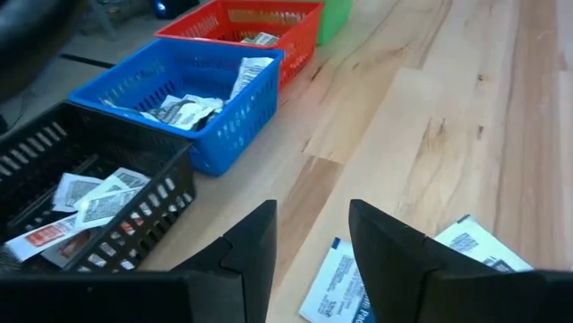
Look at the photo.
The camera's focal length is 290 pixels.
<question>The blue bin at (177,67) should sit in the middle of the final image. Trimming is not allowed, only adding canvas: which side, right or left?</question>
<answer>Left</answer>
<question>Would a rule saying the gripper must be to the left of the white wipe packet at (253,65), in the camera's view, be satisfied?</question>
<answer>No</answer>
